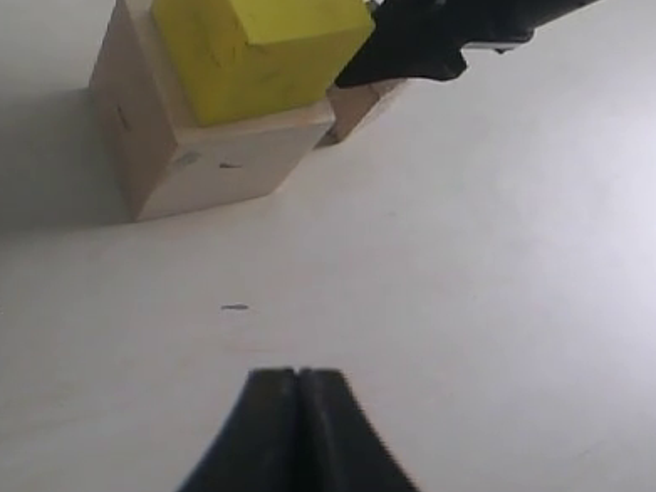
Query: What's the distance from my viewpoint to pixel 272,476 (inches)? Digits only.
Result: 3.4
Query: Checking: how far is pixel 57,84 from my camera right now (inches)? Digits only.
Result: 16.1
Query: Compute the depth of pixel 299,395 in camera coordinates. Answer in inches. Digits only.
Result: 4.2
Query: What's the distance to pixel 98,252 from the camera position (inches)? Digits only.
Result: 15.2
